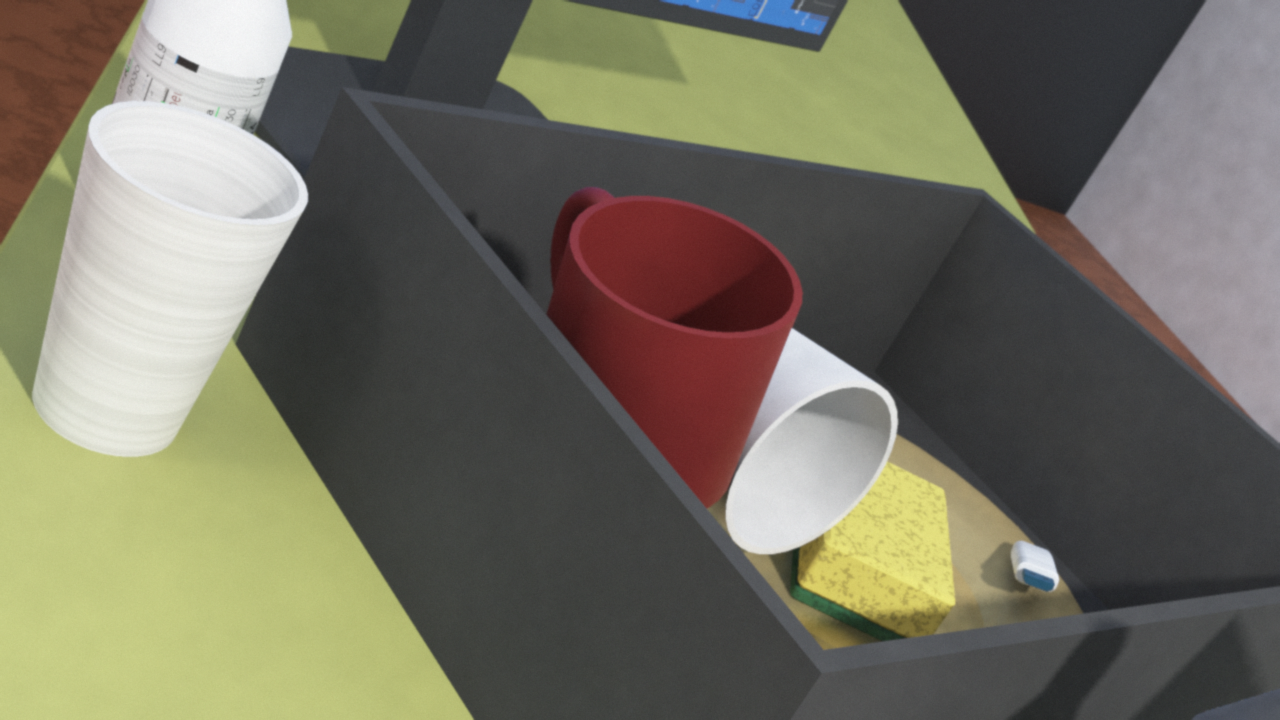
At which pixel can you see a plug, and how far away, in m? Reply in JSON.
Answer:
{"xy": [1034, 566], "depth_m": 0.759}

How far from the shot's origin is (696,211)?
0.60m

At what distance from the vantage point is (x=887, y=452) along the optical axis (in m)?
0.68

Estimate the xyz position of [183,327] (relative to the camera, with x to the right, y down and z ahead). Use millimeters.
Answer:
(-150, -11, 557)

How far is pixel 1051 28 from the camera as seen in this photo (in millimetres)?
3929

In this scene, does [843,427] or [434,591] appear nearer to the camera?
[434,591]

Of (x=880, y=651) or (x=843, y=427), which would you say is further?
(x=843, y=427)

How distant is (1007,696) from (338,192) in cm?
29.7

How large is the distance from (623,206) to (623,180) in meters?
0.14

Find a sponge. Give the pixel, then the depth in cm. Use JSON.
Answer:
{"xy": [882, 561], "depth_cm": 68.7}

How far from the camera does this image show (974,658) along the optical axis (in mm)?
499

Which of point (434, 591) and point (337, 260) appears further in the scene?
point (337, 260)

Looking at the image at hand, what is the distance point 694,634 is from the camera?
48.4 centimetres

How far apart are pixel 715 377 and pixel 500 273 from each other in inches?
3.10

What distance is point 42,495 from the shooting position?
0.55 m

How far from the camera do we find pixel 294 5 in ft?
3.30

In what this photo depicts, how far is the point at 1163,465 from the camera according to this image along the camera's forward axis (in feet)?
2.65

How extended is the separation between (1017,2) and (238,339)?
3.44m

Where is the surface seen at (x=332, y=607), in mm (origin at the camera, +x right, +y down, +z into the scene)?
(-104, 84, 572)
